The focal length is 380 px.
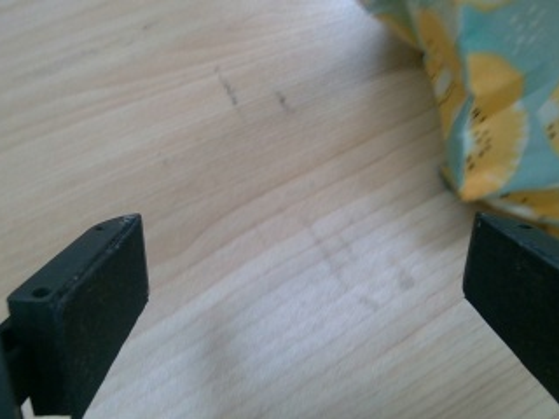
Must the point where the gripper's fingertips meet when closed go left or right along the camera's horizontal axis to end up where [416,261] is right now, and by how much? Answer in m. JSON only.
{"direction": "right", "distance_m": 0.046}

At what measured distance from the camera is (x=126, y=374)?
0.131 metres

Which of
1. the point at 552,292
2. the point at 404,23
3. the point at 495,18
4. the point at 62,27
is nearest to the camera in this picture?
the point at 552,292

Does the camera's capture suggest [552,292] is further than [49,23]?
No

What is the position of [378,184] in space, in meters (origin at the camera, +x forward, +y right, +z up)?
(0.160, 0.041, 0.011)

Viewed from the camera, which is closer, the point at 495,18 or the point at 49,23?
the point at 495,18

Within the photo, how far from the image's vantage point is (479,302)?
0.093m

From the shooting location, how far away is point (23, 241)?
0.516 ft

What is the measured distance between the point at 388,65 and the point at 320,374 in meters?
0.149

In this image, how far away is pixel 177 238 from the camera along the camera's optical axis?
154 millimetres

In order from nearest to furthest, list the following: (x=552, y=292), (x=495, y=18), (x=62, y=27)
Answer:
(x=552, y=292) → (x=495, y=18) → (x=62, y=27)

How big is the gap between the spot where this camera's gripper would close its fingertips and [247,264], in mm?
40

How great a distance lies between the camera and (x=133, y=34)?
0.216 m

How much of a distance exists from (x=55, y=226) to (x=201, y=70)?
0.346 feet

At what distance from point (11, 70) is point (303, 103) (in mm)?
168

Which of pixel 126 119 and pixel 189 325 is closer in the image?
pixel 189 325

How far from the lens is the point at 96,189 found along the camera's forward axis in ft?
0.549

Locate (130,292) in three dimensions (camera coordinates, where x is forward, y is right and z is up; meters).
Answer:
(0.086, -0.034, -0.019)

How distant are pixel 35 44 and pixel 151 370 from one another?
203 mm

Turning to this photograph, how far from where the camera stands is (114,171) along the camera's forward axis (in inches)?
6.74

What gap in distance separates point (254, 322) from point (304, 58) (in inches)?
5.35

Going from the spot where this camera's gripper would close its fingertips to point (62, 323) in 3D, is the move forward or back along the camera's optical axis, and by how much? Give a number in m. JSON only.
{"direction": "back", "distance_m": 0.053}

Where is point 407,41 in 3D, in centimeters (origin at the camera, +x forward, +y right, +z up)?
(18.9, 6.3, 8.3)

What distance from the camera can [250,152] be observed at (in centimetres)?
17.1

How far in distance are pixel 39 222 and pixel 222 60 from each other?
0.394ft

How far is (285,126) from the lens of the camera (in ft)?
0.582

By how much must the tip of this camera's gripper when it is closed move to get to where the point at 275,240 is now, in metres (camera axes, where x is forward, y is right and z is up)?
(0.037, -0.007, -0.005)
